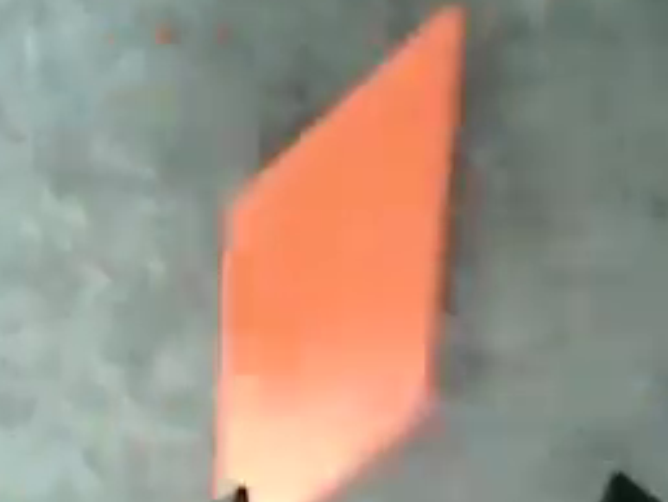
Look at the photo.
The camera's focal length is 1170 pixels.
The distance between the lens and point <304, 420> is 15.1cm.
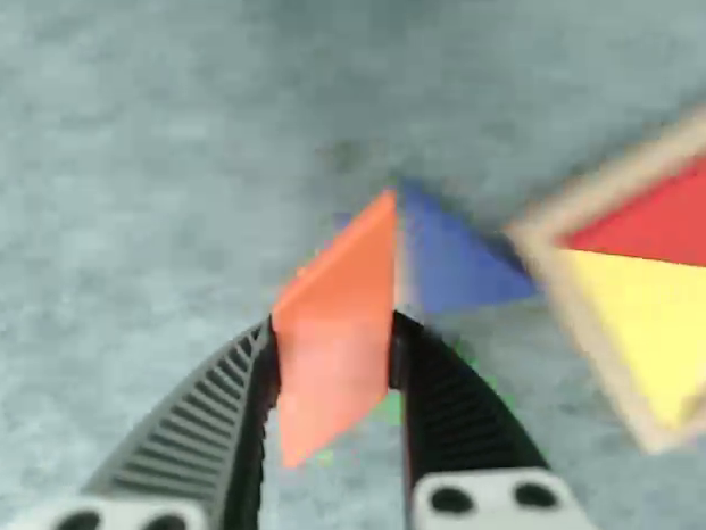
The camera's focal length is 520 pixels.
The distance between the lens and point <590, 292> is 17.2cm.
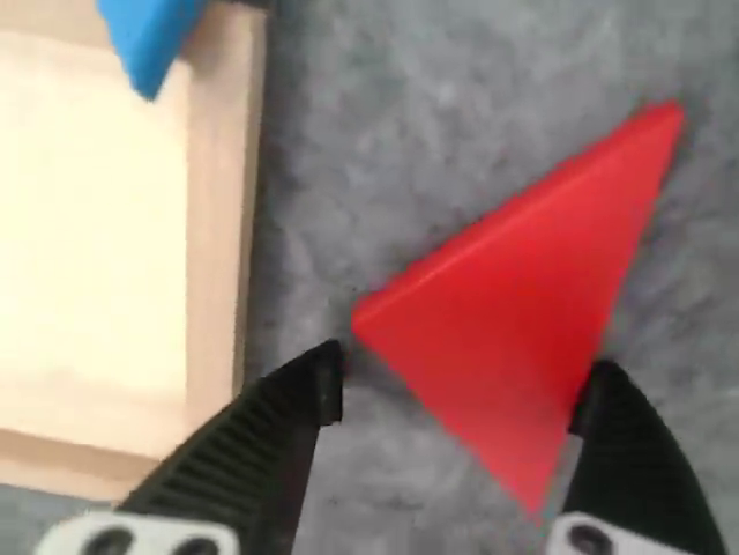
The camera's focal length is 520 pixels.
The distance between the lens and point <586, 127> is 9.2cm.
